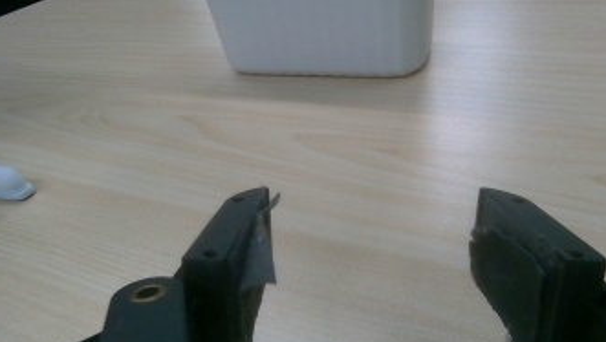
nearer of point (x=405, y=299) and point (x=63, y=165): point (x=405, y=299)
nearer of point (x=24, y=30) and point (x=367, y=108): point (x=367, y=108)
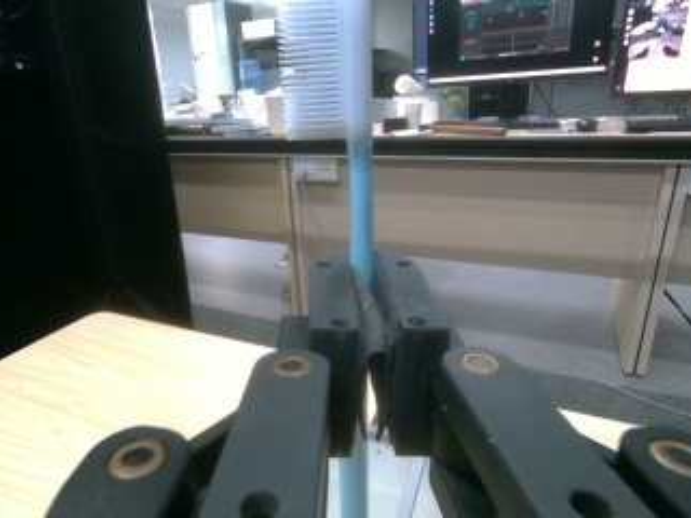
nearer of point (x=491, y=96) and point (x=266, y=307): point (x=491, y=96)
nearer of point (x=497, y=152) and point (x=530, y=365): point (x=497, y=152)
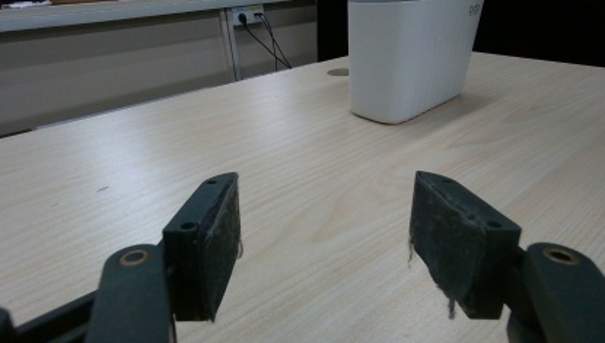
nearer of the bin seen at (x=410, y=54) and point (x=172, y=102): bin seen at (x=410, y=54)
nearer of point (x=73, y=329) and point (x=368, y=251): point (x=73, y=329)
